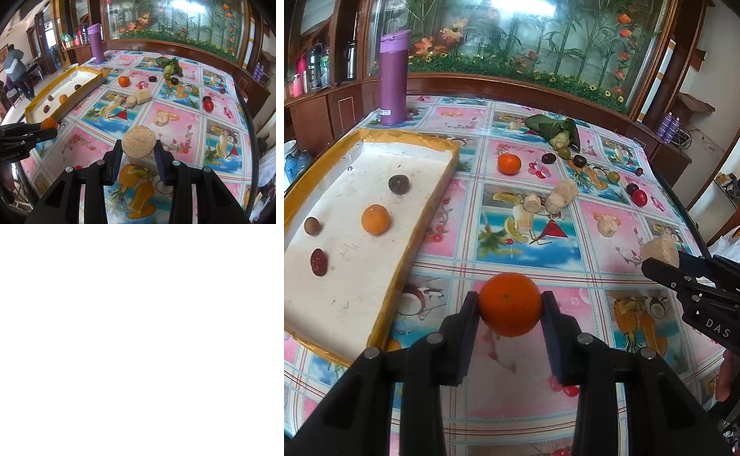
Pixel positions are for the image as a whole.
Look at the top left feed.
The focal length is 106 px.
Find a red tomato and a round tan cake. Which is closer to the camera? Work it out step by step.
Red tomato: at (208, 106), depth ≈ 22.8 cm
Round tan cake: at (139, 141), depth ≈ 10.2 cm
Comparison: 10.2 < 22.8
Closer to the camera: round tan cake
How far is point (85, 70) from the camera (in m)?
0.36
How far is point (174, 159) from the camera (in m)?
0.08
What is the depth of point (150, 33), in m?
0.99
